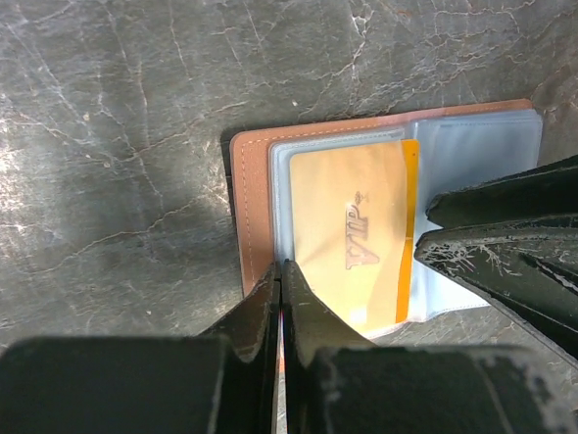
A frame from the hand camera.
(1) Distance from the spot at pixel (415, 56) to the spot at pixel (30, 39)? Measure in millimeters. No need to be exact. Leave out the unit.
Solution: 135
(2) What distance separates the spot at pixel (321, 166) from the camera? Measure in millimeters. No need to be exact. Leave out the unit.
Solution: 142
(3) camera to the spot at pixel (453, 140) distance pls
Measure in millimeters. No need to be exact. Leave out the unit.
Solution: 167
(4) which is nearer, the spot at pixel (354, 251) or the spot at pixel (30, 39)
Solution: spot at pixel (30, 39)
(5) Determine whether the spot at pixel (193, 197) is positioned at a distance of less than 270 millimeters from the camera.
Solution: yes
(6) From the spot at pixel (453, 140), how far is the spot at pixel (193, 197)? Measure in millimeters. No need to be exact. Leave out the unit.
Solution: 113
